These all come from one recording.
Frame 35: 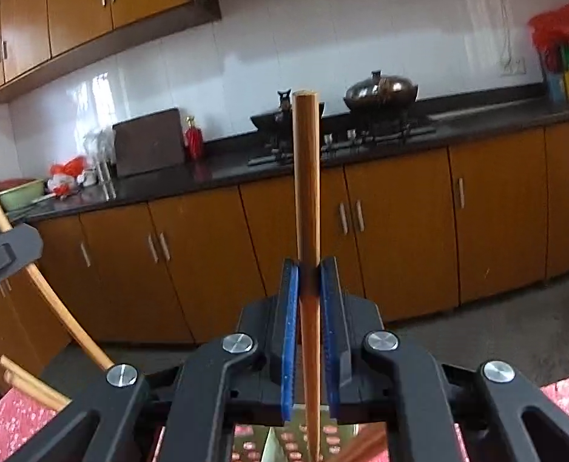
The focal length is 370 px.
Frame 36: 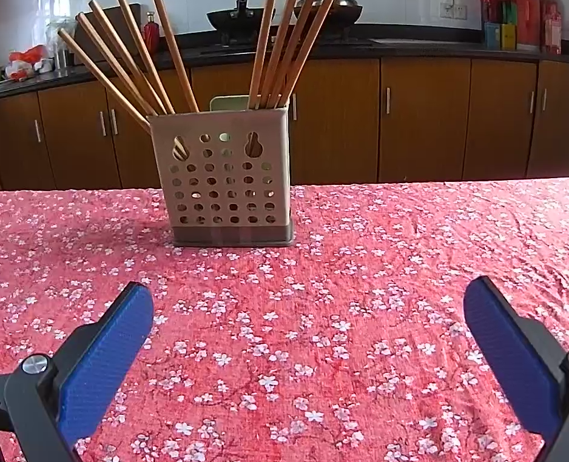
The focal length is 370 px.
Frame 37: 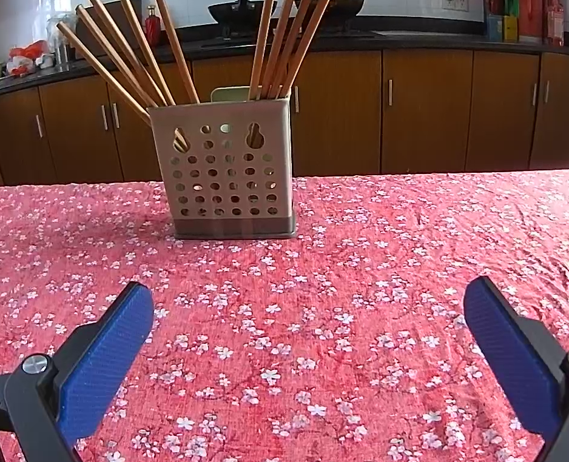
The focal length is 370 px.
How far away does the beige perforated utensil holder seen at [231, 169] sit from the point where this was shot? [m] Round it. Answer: 0.4 meters
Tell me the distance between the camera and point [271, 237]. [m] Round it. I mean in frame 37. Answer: 0.4 meters
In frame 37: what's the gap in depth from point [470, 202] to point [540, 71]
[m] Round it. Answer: 0.9 meters
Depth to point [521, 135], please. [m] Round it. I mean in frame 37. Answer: 1.5 meters
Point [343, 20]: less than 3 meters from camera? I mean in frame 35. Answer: yep
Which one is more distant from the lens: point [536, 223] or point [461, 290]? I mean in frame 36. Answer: point [536, 223]
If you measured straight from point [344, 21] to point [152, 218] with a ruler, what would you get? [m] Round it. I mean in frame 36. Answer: 1.4 meters
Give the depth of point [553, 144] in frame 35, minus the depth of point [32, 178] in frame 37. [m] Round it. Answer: -0.4 meters
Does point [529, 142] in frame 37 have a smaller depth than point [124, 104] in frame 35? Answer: yep
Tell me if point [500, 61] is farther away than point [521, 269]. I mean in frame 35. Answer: yep
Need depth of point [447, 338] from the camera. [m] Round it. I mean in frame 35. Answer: 1.3 meters
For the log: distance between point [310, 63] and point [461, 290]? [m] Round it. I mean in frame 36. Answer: 1.2 meters
